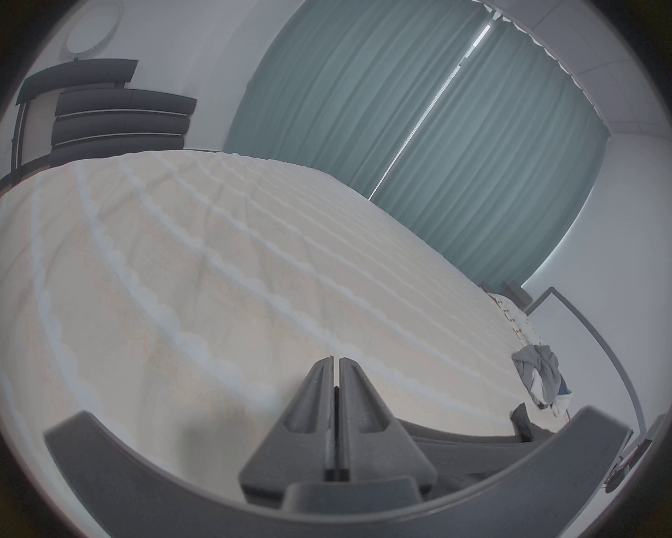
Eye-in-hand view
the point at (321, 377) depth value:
0.076 metres
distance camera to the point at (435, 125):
1.080 metres
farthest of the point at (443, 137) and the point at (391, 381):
the point at (443, 137)
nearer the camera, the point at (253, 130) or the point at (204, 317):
the point at (204, 317)
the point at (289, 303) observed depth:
0.174 metres
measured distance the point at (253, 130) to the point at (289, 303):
2.236 metres
